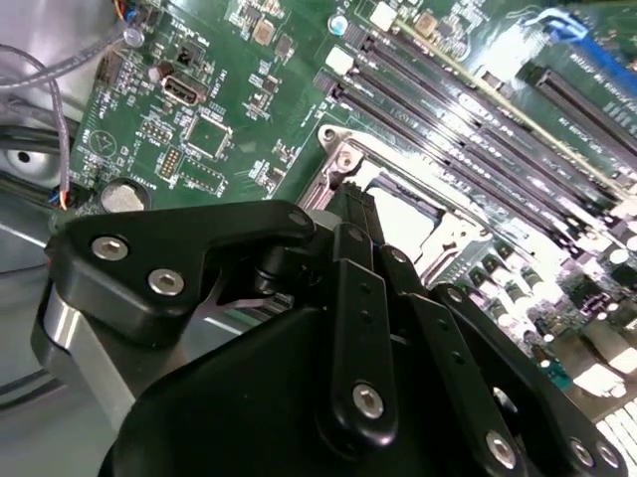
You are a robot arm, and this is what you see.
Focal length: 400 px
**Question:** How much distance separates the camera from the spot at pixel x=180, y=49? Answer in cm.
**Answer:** 15.8cm

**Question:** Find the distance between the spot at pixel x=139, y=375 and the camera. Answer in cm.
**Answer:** 6.8cm

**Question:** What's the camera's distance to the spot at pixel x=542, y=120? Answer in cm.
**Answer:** 17.3cm

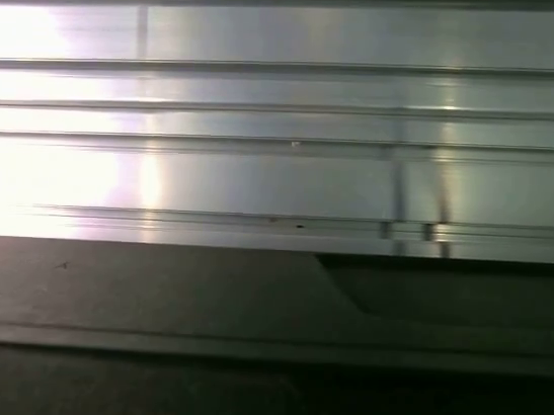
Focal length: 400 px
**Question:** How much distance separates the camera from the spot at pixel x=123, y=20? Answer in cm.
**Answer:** 19.8cm

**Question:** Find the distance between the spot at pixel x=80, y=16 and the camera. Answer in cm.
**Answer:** 19.9cm

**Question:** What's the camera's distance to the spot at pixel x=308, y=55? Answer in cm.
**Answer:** 19.5cm

